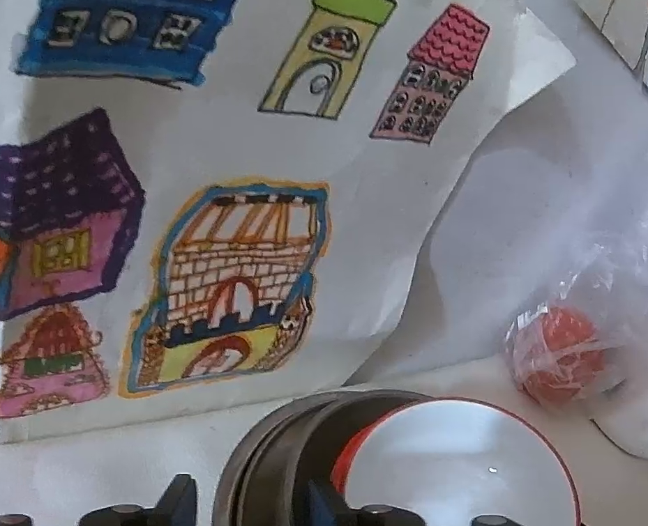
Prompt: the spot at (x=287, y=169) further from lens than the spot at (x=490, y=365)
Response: No.

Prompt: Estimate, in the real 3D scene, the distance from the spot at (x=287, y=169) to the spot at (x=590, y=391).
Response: ~273 millimetres.

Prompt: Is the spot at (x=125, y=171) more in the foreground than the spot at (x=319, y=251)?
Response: Yes.

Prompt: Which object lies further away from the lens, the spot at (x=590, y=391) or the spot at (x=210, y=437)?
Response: The spot at (x=590, y=391).

